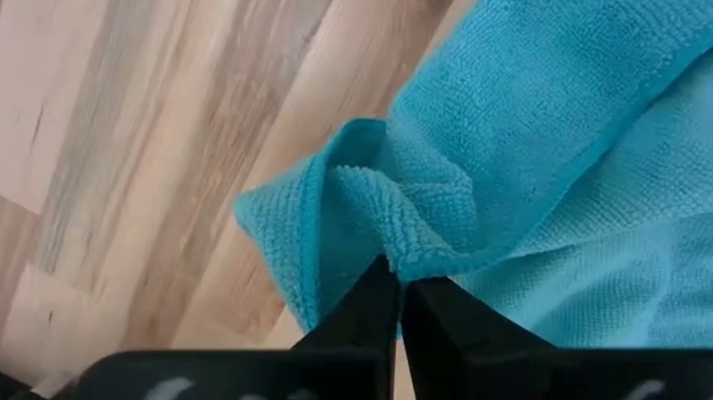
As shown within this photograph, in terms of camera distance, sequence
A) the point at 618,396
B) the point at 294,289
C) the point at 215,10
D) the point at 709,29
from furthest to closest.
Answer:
the point at 215,10
the point at 709,29
the point at 294,289
the point at 618,396

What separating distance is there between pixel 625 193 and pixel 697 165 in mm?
24

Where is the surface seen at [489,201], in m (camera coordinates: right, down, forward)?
(0.050, 0.000, 0.148)

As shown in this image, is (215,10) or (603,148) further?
(215,10)

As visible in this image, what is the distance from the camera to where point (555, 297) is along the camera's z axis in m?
0.169

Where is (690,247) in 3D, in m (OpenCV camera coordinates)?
(0.142, 0.020, 0.166)

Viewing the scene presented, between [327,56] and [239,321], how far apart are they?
0.448ft

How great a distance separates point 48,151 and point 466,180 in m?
0.195

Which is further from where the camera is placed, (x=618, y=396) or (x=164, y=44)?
(x=164, y=44)

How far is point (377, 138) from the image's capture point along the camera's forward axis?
6.08 inches

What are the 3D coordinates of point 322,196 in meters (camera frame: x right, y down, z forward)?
(-0.010, -0.001, 0.118)

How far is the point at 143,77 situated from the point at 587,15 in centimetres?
18.5

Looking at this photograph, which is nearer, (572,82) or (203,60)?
(572,82)

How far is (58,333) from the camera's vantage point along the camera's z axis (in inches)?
8.41

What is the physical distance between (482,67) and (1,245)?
0.250 meters

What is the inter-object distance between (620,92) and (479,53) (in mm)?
54

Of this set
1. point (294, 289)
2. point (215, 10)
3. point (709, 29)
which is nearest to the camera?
point (294, 289)

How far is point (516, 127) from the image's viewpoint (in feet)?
0.497

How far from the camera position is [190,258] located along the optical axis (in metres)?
0.197

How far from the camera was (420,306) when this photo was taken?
78mm

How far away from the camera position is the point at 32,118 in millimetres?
187

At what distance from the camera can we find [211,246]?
0.195 meters

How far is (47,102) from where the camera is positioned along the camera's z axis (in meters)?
0.185
